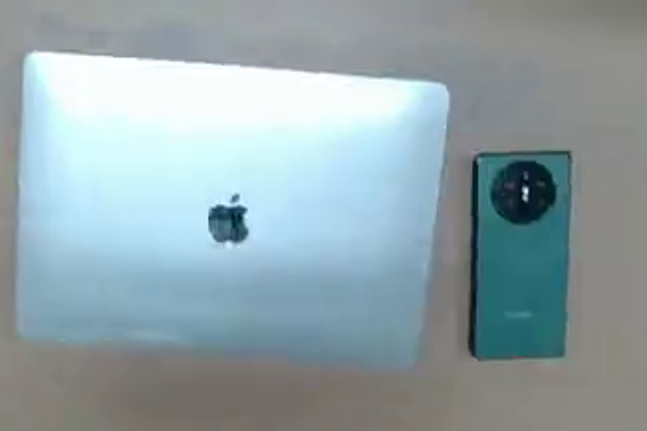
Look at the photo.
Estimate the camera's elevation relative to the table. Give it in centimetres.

56.8

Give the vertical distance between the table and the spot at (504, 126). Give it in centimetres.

0.0

